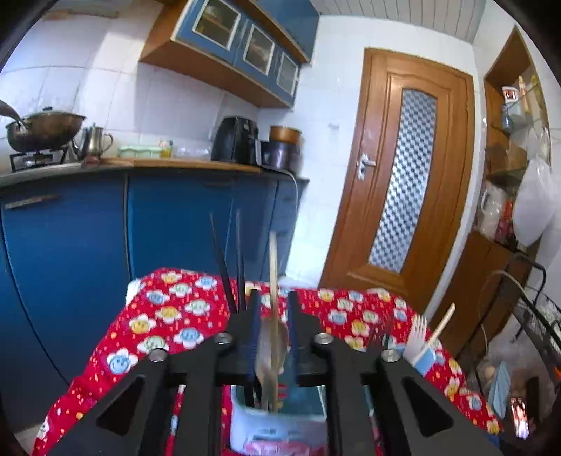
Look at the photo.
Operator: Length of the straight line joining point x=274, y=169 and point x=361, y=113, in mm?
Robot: The distance is about 744 mm.
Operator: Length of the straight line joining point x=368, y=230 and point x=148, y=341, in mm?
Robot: The distance is about 1414 mm.
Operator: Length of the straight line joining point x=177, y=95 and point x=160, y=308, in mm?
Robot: The distance is about 1160 mm.
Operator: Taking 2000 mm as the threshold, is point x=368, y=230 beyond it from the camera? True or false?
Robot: false
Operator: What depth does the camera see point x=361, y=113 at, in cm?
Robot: Roughly 121.8 cm.
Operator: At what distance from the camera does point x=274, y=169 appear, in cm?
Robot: Looks like 130.2 cm.
